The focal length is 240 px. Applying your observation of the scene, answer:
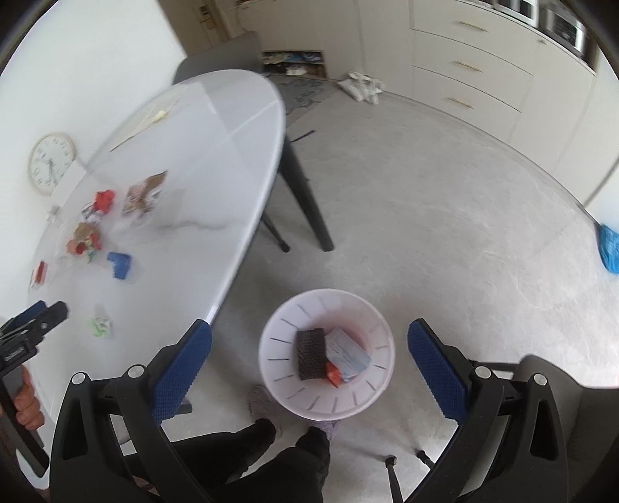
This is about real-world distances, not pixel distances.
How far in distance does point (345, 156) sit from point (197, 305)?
50.60 inches

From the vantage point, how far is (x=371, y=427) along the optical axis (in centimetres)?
73.0

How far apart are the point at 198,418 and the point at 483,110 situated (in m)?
2.424

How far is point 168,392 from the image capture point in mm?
63

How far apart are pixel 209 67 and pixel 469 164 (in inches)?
56.84

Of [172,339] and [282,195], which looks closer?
[172,339]

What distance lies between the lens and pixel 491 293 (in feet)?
2.731

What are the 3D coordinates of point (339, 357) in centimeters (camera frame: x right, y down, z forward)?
(7.9, 26.7, 57.5)

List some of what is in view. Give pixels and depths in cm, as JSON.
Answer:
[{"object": "bin", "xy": [279, 379], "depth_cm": 44.2}]

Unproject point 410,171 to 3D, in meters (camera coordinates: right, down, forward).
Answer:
(0.561, -0.462, 1.180)

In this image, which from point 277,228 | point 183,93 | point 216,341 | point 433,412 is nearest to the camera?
point 183,93

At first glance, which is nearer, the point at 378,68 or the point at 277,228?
the point at 277,228

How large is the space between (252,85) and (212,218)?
0.400m

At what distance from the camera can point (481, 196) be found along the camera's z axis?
102.5cm

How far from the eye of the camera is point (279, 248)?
1.137m

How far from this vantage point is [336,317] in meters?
0.573

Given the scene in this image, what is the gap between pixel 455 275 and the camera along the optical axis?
908mm

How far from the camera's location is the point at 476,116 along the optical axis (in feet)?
3.669
